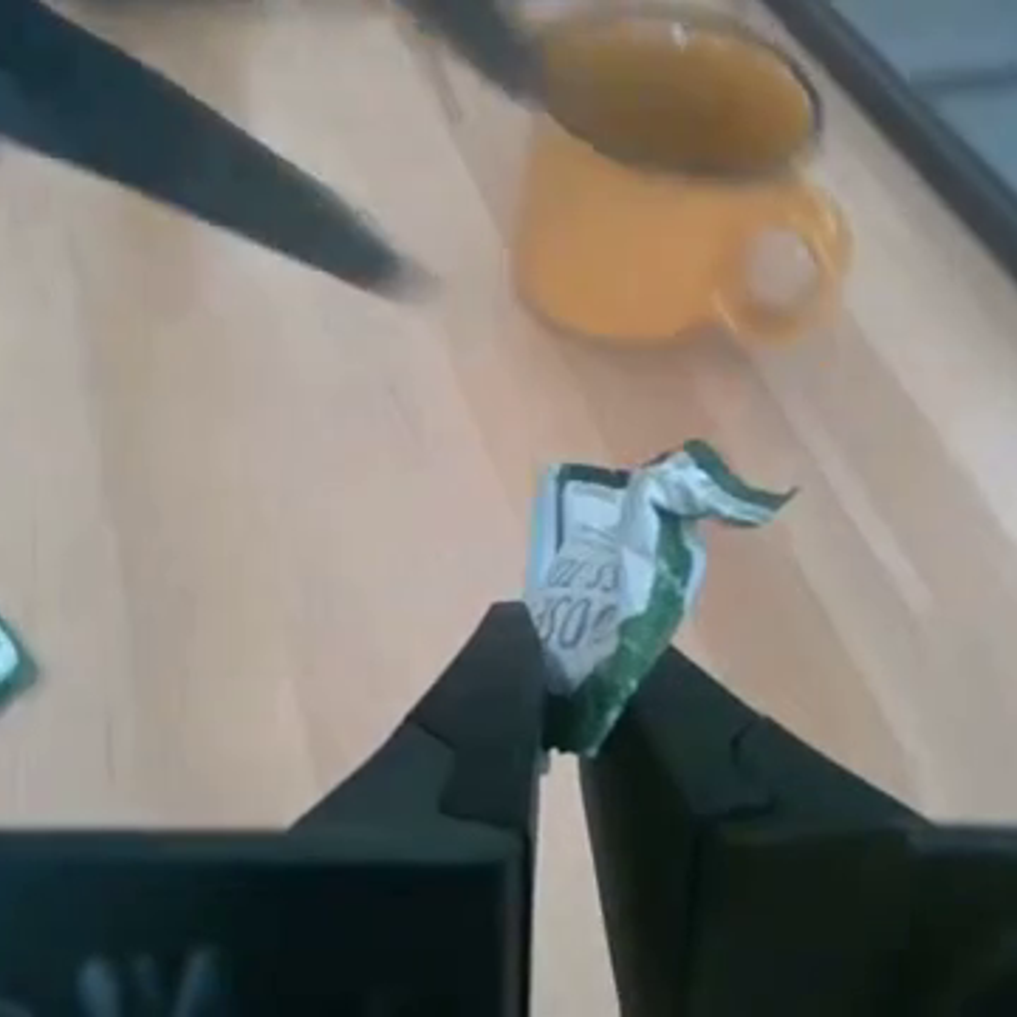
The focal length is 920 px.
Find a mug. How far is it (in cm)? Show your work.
Position in the image: (668, 187)
Endpoints: (526, 176), (800, 176)
Size in the image = 800 - 526 = 274 px
Actual size ≈ 10.0 cm
Depth = focal length * actual size / size in the image = 920 * 10.0 / 274 = 33.6 cm
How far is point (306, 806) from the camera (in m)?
0.273
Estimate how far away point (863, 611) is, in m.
0.333
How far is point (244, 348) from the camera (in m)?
0.371
